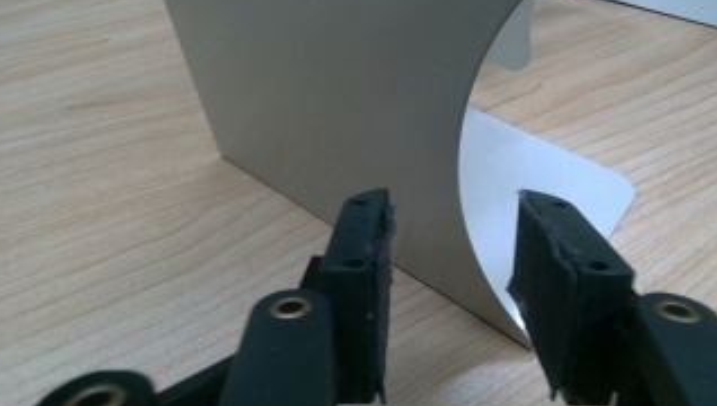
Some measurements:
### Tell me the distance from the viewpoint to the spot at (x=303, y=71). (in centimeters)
approx. 11.4 cm

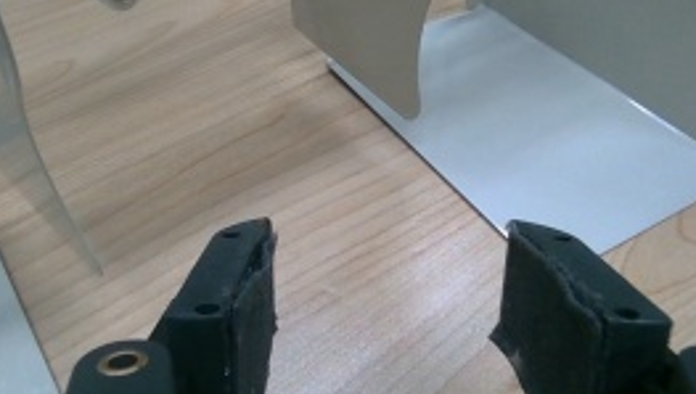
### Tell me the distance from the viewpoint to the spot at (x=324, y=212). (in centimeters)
approx. 18.4 cm

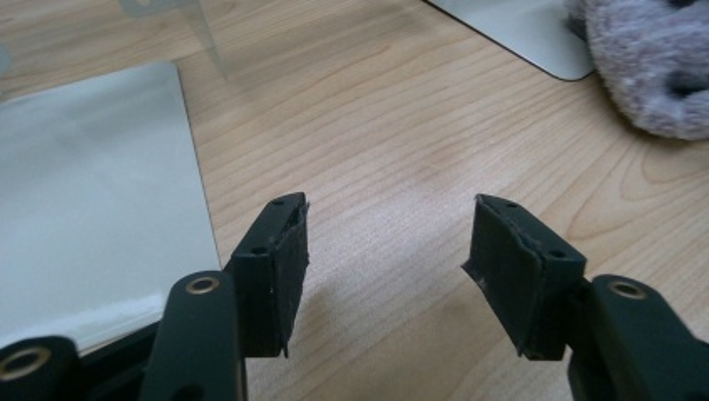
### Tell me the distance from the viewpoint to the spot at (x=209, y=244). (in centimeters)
approx. 12.6 cm

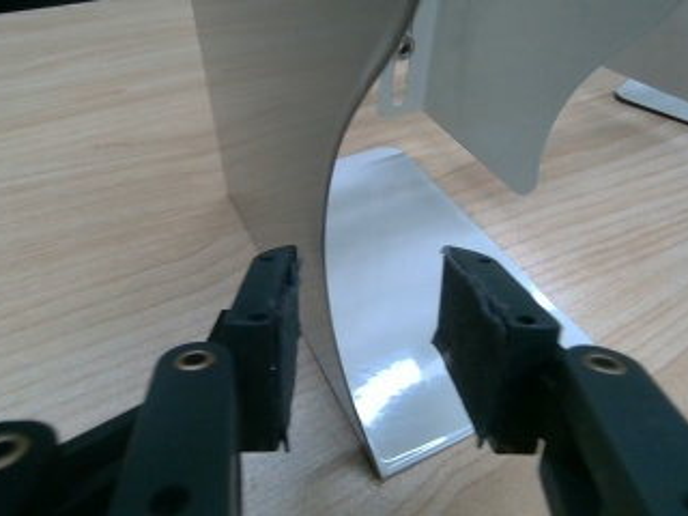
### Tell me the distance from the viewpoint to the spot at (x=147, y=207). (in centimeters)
approx. 19.8 cm

